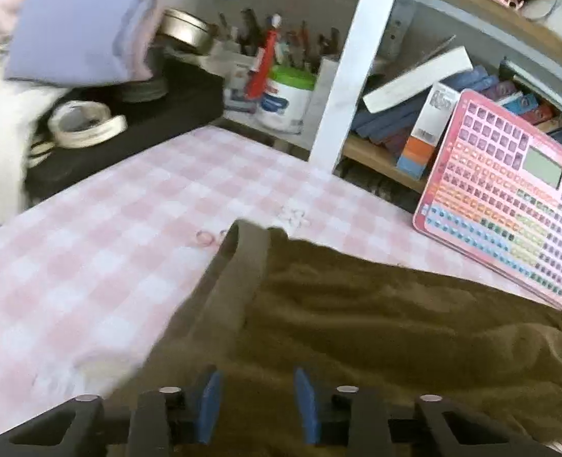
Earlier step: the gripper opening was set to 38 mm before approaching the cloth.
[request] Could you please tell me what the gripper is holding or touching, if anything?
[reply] It doesn't appear to be gripping anything.
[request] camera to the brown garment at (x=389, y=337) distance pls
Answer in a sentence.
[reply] The brown garment at (x=389, y=337) lies at roughly 27.5 cm from the camera.
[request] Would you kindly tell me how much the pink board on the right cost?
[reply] I can't tell from the photo.
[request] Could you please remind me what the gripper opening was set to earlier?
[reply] 38 mm
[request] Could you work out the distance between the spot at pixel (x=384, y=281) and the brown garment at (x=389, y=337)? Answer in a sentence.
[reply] The distance of the spot at pixel (x=384, y=281) from the brown garment at (x=389, y=337) is about 7.8 cm.
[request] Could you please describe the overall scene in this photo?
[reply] A brown piece of fabric lies on a table with a pink and white checked cover, with the gripper's fingers in the foreground. Behind it are shelves with books, boxes and a container with a green lid, and a pink board covered in rows of small keys or symbols leans on the right. At the upper left, folded fabric and rolls of tape sit on a dark surface.
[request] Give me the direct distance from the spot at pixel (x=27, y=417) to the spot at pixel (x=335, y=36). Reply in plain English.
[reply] Straight-line distance, the spot at pixel (x=27, y=417) to the spot at pixel (x=335, y=36): 70.8 cm.
